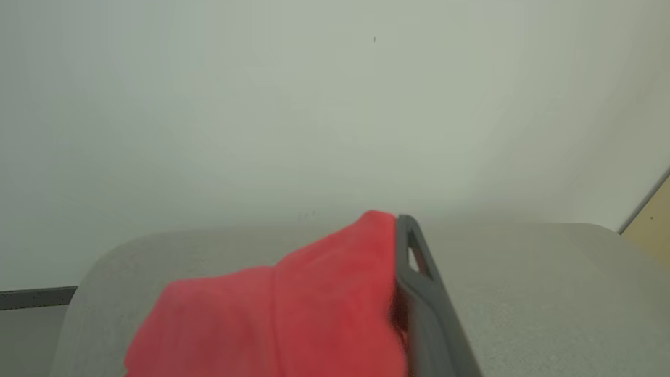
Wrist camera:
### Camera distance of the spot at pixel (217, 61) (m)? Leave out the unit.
0.549

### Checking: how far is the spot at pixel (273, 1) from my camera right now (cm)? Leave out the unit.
51.7

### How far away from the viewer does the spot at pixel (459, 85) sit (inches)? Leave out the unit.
26.1

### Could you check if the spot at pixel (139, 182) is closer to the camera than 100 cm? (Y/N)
Y

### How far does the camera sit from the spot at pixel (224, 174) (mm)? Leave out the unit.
667

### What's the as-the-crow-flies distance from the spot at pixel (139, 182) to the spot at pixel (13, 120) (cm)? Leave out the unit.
17.7

